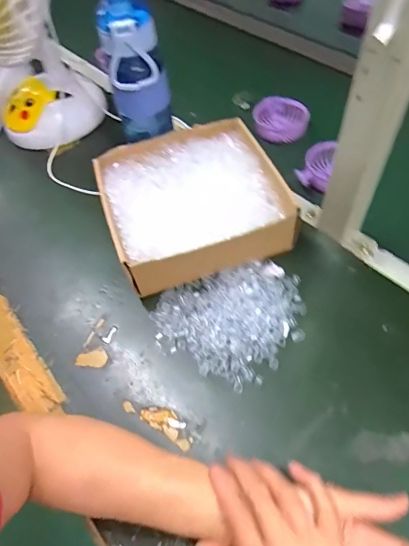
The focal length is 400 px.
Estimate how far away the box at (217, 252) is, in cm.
51.8
